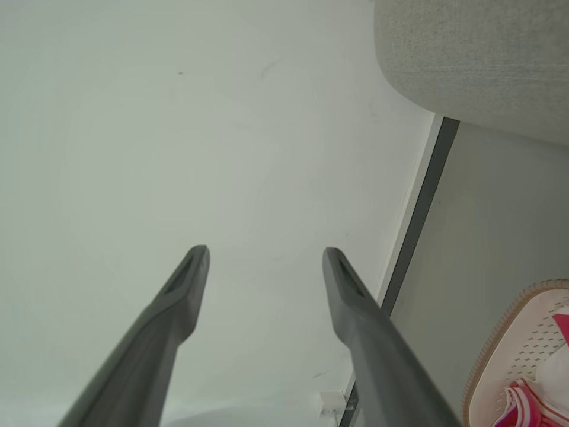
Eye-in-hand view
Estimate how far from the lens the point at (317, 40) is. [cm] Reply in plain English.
Looking through the camera, the point at (317, 40) is about 57.0 cm away.
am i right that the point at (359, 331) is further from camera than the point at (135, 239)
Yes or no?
No
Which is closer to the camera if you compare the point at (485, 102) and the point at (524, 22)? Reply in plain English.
Between the point at (485, 102) and the point at (524, 22), the one closer to the camera is the point at (524, 22).
